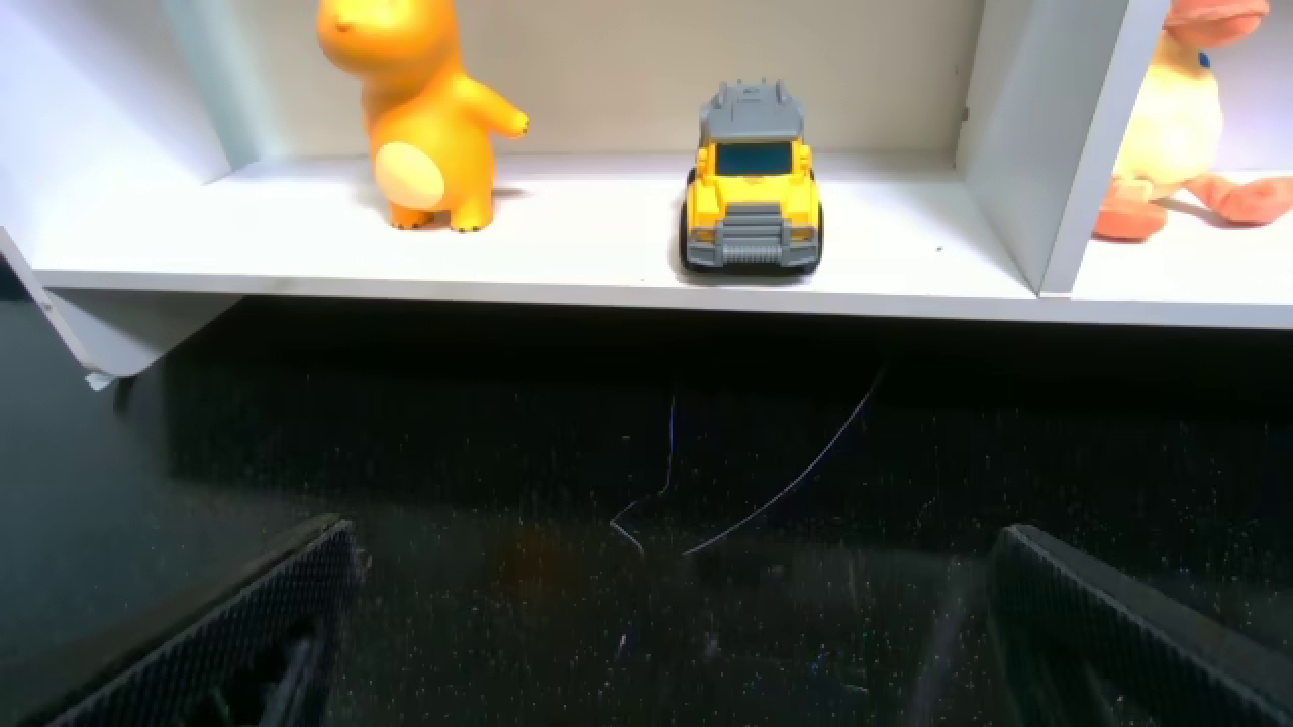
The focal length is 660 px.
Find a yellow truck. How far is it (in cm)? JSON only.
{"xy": [754, 180], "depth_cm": 27.2}
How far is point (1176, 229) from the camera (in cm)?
30.7
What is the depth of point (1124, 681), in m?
0.065
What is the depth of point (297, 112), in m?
0.499
